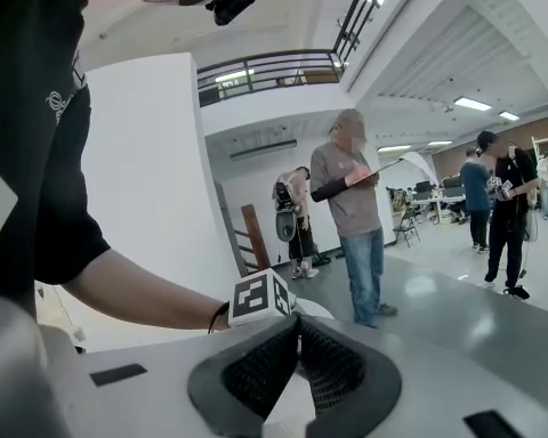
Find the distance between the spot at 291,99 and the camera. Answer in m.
2.24 meters
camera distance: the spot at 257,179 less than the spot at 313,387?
no
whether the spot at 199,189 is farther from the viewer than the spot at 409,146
no
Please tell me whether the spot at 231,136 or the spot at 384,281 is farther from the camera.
the spot at 231,136
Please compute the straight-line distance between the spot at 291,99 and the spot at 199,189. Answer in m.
2.28 meters
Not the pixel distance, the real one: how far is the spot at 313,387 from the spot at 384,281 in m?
2.12 meters
